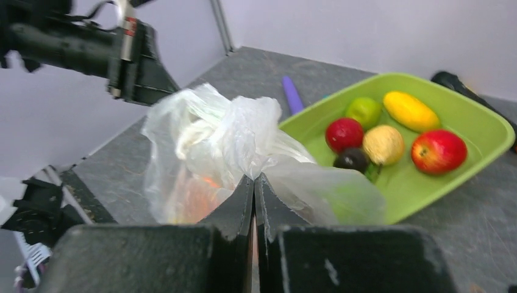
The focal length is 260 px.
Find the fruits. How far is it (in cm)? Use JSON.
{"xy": [439, 151], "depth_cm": 42.3}
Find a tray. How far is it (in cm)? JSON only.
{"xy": [481, 128], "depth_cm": 45.8}
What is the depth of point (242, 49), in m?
0.972
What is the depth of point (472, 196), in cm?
43.3
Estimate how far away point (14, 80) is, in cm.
61.4
